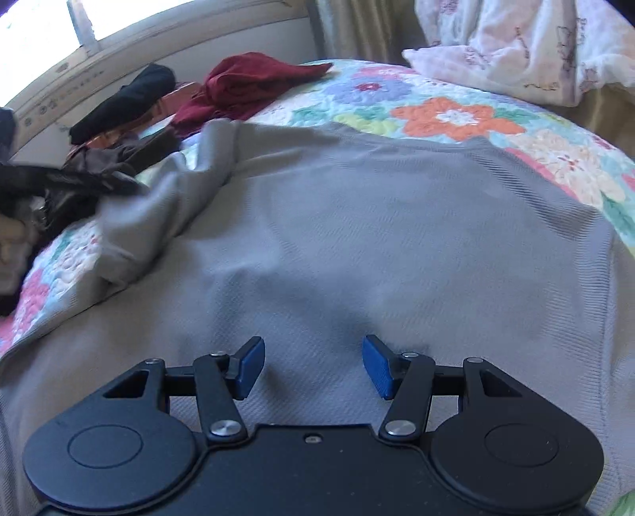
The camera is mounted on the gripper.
### please estimate depth for the crumpled dark red garment at pixel column 254, row 87
Report lengths in centimetres.
46.6 cm

### Depth estimate for the gray sweater at pixel column 357, row 238, please. Report lengths in centimetres.
21.8 cm

### the depth at the flowered quilt at pixel column 457, row 115 in centimetres?
33.8 cm

### What's the z-distance of the point at column 124, row 300 from the camera in centimetres?
21.8 cm

### In terms of distance to the camera, which is greater: the point at column 491, row 161 or the point at column 361, row 367?
the point at column 491, row 161

### What's the distance from my viewpoint to the point at column 216, row 52 in centimetres?
79.8 cm

### Can you tell how much farther the camera is from the point at column 347, row 117 than from the point at column 128, row 471 in centimetres?
33.6 cm

### How far off is the gray sweater at pixel column 357, row 238 from the flowered quilt at pixel column 457, row 115 in centimetres?
28.9 cm

